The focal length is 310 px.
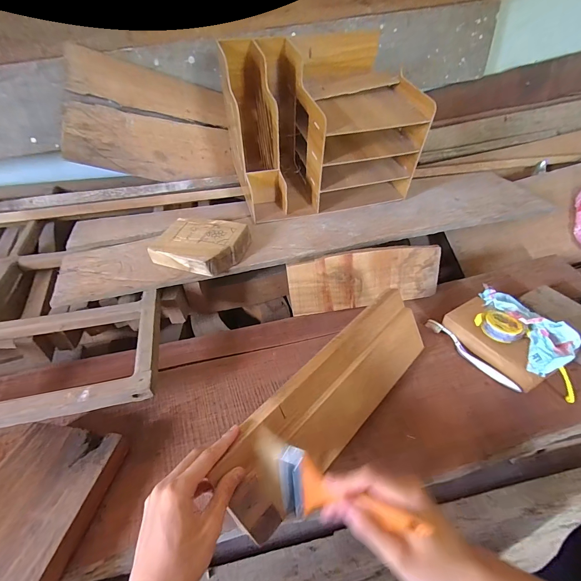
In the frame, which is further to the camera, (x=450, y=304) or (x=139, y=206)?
(x=139, y=206)

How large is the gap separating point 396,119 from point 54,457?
0.797 meters

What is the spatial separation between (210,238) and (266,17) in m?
0.616

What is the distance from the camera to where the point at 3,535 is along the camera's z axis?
35.9 centimetres

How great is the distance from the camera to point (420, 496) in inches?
11.57

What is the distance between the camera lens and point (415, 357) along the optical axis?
0.541 m

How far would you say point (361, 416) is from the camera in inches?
18.01

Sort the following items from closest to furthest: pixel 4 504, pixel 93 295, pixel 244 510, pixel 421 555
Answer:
pixel 421 555, pixel 244 510, pixel 4 504, pixel 93 295

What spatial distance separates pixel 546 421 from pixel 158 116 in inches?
40.10

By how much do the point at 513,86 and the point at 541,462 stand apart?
1.123m

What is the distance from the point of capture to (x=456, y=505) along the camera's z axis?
0.442 m

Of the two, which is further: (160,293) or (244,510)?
(160,293)

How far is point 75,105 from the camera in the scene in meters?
0.742

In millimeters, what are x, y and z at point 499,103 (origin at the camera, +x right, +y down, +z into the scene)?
(700, -625, 1040)

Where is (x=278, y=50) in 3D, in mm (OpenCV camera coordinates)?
(-26, -531, 688)

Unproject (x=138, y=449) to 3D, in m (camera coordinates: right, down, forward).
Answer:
(-0.227, 0.237, 0.465)

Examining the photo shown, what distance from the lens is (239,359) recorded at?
23.13 inches

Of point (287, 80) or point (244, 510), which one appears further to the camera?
point (287, 80)

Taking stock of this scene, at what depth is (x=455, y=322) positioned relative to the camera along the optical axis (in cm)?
57.6

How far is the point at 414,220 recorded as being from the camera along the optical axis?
706 millimetres

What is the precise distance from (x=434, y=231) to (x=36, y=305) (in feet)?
2.671

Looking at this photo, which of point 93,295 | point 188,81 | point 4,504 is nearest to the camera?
point 4,504

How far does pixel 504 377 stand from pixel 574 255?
53.2 cm
